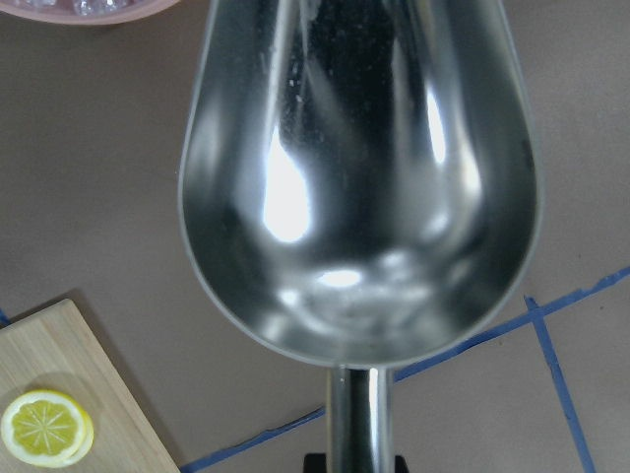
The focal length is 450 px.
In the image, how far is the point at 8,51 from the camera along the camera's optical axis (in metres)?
0.315

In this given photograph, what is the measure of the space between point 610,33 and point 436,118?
0.327 metres

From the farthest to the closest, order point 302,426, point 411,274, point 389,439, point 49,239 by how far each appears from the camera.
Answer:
point 302,426 > point 49,239 > point 411,274 > point 389,439

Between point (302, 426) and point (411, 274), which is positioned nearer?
point (411, 274)

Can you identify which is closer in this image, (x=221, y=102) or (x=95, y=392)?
(x=221, y=102)

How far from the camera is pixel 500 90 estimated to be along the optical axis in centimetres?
12.7

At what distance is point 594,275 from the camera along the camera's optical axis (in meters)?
0.392

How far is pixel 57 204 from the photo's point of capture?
340mm

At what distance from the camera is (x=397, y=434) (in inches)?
16.06

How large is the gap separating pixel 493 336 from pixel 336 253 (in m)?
0.327

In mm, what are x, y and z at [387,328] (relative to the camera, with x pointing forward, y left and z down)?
(107, -17, 22)

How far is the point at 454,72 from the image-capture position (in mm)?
122

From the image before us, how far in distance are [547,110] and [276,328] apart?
0.337 meters

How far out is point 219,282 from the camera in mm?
116

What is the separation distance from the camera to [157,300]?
0.363 metres

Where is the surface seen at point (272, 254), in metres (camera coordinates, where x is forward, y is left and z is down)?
(0.117, 0.011, 0.005)

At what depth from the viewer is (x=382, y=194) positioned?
0.392 ft

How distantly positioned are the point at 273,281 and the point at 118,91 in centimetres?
27.5

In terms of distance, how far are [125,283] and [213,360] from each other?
0.094 m

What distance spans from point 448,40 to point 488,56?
18mm

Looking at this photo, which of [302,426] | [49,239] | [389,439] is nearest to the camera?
[389,439]

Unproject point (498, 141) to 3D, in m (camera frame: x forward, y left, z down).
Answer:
(0.122, -0.049, -0.025)

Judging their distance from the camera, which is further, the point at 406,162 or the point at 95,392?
the point at 95,392
